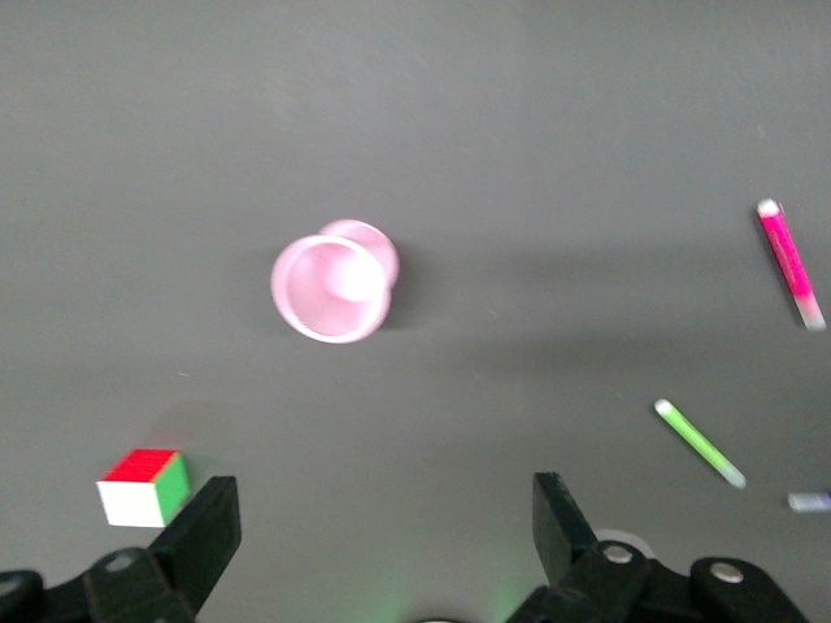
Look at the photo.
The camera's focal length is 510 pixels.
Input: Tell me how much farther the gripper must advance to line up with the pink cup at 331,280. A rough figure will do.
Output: 13 inches
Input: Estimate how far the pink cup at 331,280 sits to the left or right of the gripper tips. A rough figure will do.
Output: left 3 inches
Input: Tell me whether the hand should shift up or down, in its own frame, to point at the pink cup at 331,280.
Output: up
